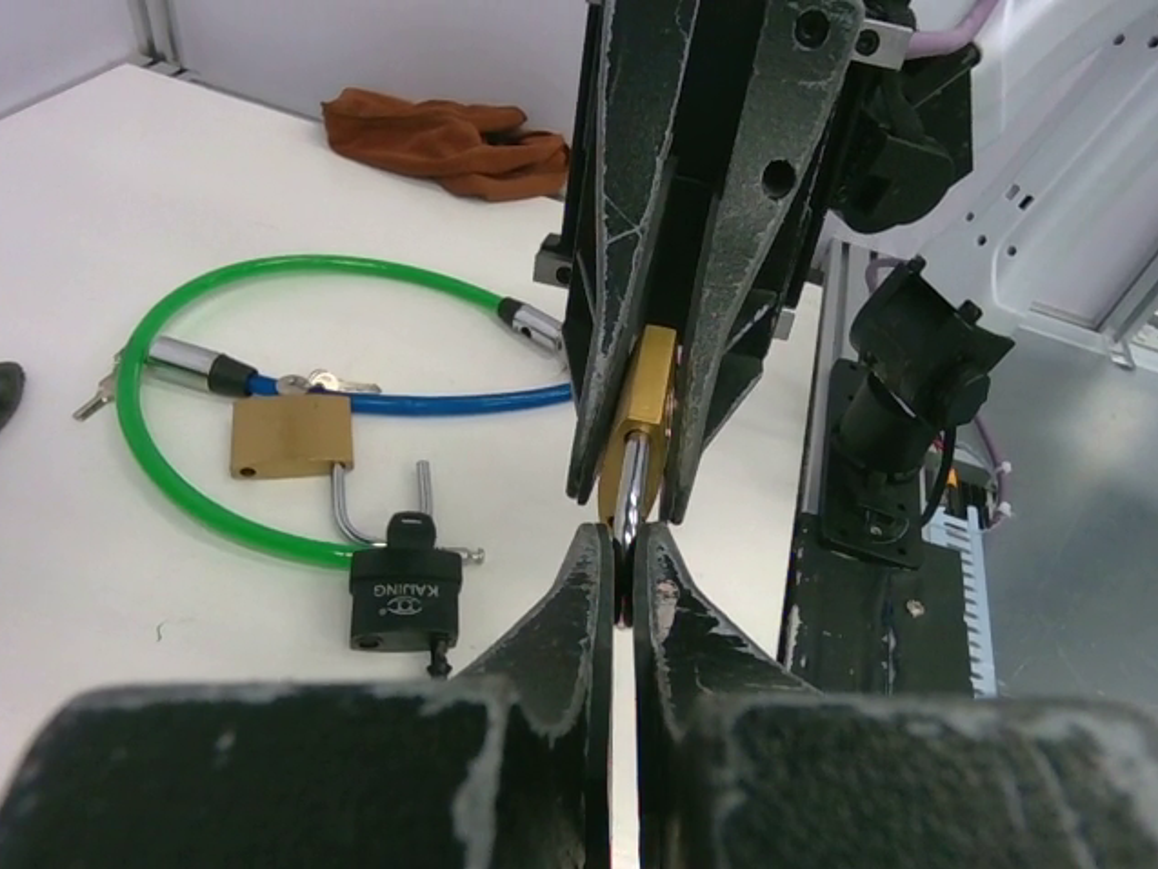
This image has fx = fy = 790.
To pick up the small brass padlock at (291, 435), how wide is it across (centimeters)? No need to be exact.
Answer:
Approximately 7 centimeters.
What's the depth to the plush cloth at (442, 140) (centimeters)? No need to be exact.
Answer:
Approximately 71 centimeters.
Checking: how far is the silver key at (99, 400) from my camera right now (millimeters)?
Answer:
Approximately 467 millimeters.
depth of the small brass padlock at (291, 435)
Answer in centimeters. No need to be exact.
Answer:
Approximately 46 centimeters.
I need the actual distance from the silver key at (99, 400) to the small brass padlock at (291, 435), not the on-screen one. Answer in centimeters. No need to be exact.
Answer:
Approximately 12 centimeters.
